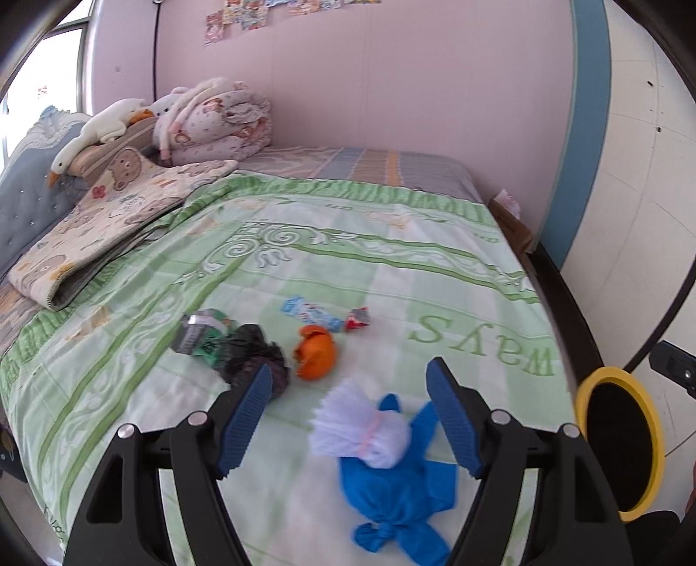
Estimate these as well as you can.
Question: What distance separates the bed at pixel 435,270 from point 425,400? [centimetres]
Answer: 24.2 cm

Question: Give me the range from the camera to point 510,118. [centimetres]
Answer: 104.5 cm

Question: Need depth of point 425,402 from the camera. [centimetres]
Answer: 24.9 cm

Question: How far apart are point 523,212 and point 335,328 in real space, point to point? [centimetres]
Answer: 163.8 cm

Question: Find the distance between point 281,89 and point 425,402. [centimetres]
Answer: 177.9 cm

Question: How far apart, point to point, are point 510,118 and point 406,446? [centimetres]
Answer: 165.2 cm

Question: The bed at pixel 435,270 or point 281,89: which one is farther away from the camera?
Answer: point 281,89

